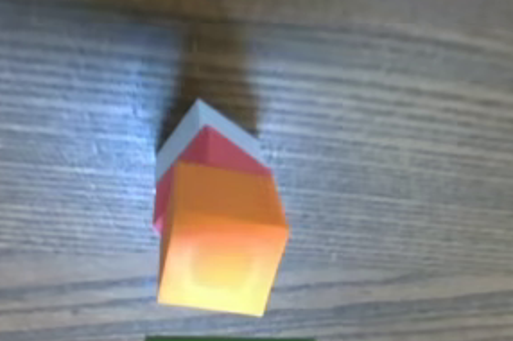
How wide must the gripper open to fit around the orange cube at column 225, row 225 (cm)?
The orange cube at column 225, row 225: about 2.8 centimeters.
At what distance from the camera does the orange cube at column 225, row 225 appear (cm)?
I'd estimate 13.3 centimeters.
